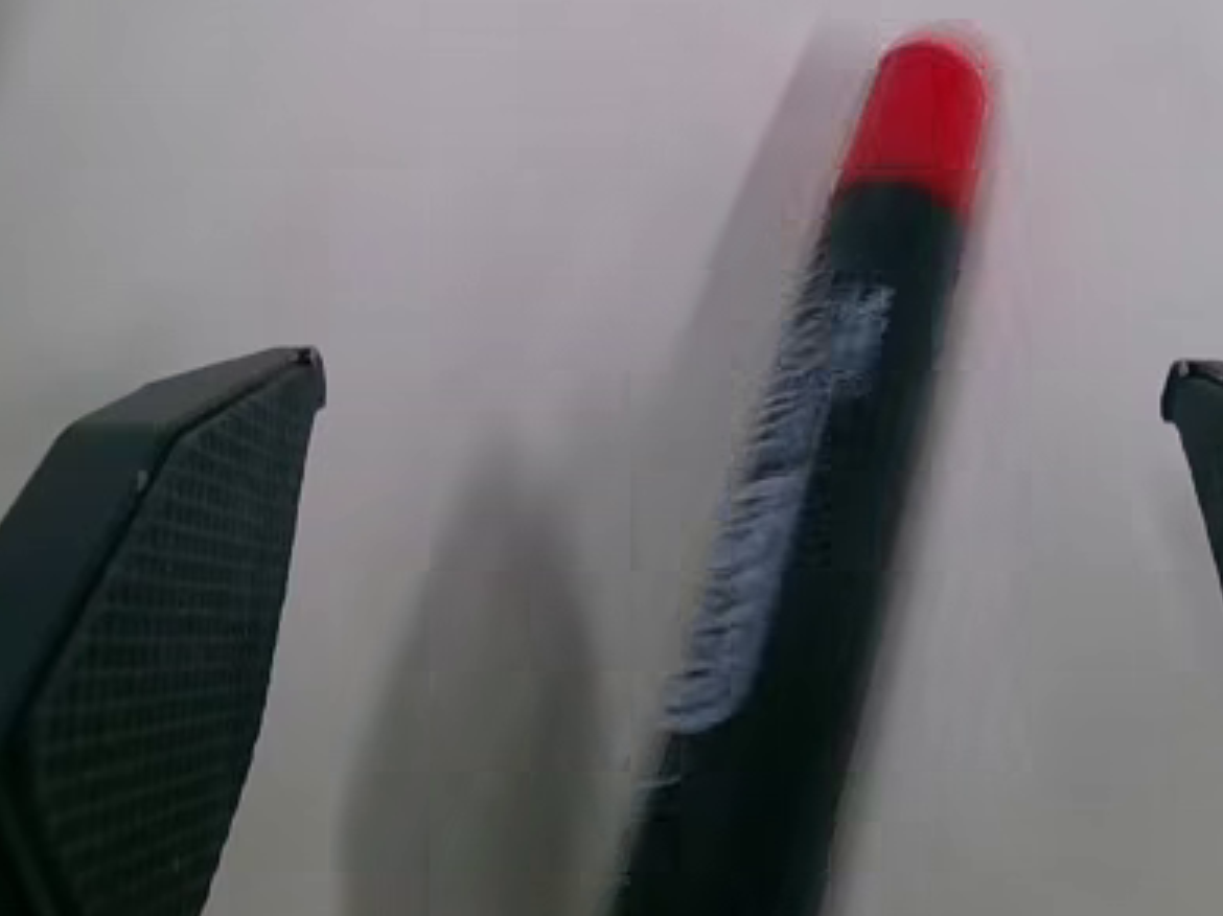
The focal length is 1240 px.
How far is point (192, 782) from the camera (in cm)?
7.4
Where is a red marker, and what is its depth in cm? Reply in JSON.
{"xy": [794, 512], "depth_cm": 11.3}
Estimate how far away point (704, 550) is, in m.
0.123
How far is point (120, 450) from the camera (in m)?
0.073
